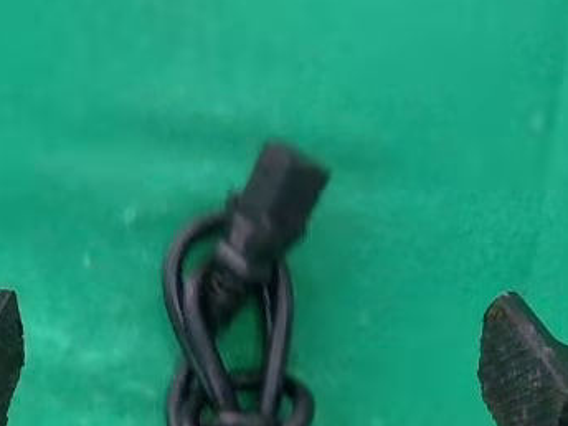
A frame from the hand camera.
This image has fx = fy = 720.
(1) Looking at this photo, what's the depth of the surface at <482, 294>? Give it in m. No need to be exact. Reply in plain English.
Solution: The distance from the camera to the surface at <482, 294> is 0.25 m.
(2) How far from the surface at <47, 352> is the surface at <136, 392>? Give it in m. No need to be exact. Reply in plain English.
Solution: distance from the surface at <136, 392> to the surface at <47, 352> is roughly 0.03 m
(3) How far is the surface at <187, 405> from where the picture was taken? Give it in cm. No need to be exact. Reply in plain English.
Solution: From the viewpoint of this photo, the surface at <187, 405> is 23 cm away.
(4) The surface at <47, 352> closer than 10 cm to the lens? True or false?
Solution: False
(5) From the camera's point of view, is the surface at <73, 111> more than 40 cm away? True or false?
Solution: False
